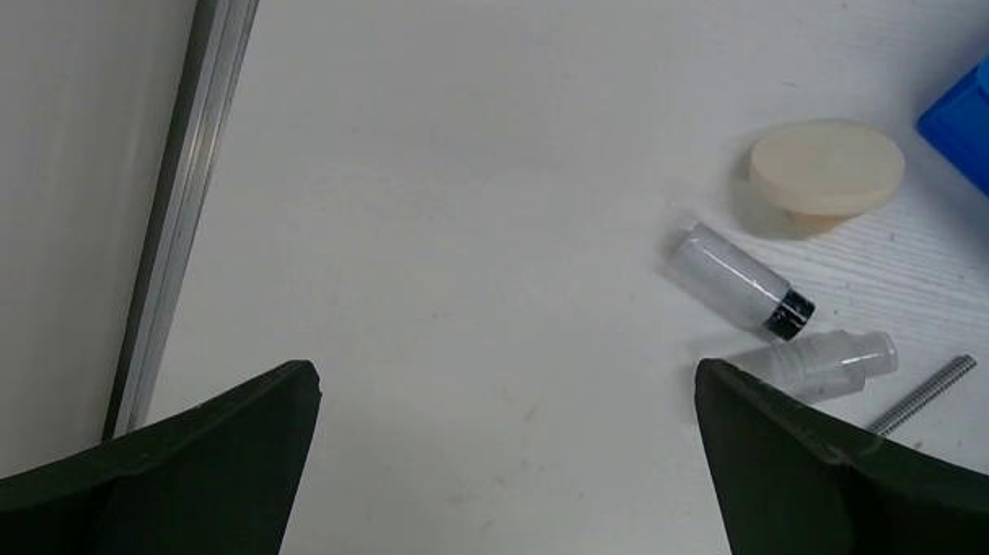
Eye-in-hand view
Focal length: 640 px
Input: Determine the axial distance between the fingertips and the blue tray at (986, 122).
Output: 0.225 m.
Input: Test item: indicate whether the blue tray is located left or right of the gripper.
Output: Right.
